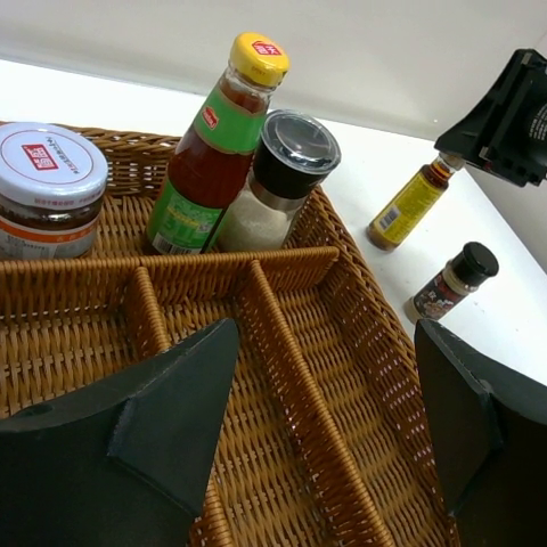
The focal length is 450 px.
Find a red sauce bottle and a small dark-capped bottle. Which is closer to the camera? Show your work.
Red sauce bottle: pixel (207, 165), depth ≈ 28.5 cm
Small dark-capped bottle: pixel (464, 274), depth ≈ 42.7 cm
Comparison: 28.5 < 42.7
Closer to the camera: red sauce bottle
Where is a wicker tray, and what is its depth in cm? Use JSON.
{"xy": [325, 456], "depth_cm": 29.0}
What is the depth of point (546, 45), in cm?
74.8
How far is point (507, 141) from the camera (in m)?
0.375
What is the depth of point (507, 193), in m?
0.828
